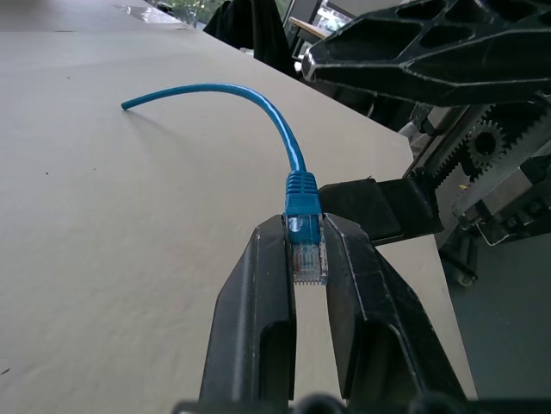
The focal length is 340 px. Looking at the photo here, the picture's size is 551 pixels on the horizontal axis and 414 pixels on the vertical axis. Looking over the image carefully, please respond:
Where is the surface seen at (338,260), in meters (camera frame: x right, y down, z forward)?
(0.014, 0.012, 0.076)

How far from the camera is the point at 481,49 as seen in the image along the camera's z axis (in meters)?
0.075

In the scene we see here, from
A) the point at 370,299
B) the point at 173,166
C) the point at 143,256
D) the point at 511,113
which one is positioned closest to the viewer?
the point at 370,299

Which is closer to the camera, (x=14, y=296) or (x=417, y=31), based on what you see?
(x=417, y=31)

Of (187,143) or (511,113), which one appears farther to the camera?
(187,143)

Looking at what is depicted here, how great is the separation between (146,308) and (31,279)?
4.3 centimetres

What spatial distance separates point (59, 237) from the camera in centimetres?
14.6

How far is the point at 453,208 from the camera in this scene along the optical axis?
0.121 metres

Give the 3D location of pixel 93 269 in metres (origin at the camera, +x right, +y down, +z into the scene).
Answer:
(-0.076, 0.026, 0.141)

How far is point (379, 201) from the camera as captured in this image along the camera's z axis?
12.8 centimetres

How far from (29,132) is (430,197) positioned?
21.2cm

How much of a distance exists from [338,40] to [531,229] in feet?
0.273

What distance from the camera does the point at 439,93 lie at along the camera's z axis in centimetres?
7.5

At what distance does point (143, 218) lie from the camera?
177 millimetres

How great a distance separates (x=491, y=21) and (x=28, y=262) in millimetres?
168

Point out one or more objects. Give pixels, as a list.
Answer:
- blue cable (303, 199)

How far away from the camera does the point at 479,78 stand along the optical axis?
7.5cm

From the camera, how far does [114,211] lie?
0.172m
